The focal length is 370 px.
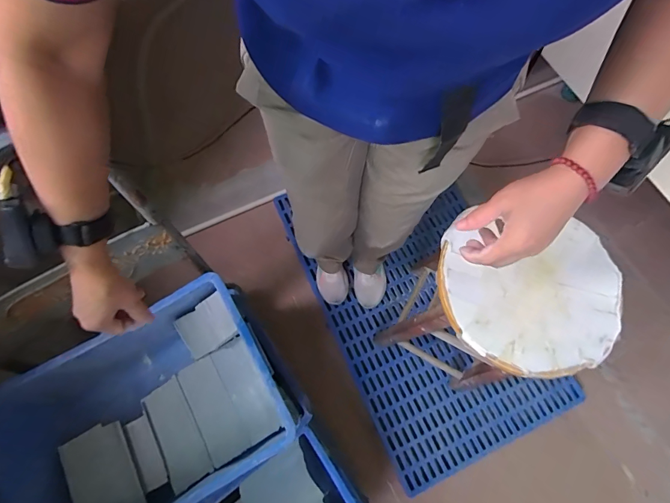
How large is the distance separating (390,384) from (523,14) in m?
1.056

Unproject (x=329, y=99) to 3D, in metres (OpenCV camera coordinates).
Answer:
(-0.005, -0.152, 0.374)

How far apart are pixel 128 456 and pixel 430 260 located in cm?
80.1

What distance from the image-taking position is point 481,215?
390 mm

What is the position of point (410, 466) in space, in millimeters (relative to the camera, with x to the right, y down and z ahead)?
(213, 609, 1057)

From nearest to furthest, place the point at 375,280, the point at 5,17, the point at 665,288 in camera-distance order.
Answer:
1. the point at 5,17
2. the point at 375,280
3. the point at 665,288

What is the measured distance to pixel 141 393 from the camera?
86.7 centimetres

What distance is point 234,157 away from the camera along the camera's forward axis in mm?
1227

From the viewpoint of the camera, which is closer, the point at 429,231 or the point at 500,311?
the point at 500,311

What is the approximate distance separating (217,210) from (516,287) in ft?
4.094

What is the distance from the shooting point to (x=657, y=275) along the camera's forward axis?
1.294 meters

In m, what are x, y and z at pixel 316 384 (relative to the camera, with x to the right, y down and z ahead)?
(-0.055, 0.394, 1.105)

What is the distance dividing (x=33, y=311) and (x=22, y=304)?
1.32 inches

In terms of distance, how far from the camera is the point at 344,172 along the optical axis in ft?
1.944

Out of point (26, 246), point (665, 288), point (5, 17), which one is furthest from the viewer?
point (665, 288)

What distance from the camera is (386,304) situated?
3.912 feet

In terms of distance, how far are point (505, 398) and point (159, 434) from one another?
92.8cm

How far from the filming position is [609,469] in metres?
1.167

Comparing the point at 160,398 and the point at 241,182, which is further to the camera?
the point at 241,182

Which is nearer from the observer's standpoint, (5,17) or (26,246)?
(5,17)

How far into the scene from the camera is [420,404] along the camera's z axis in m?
1.104

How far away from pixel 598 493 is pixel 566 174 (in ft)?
4.315

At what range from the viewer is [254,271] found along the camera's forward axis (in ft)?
4.118
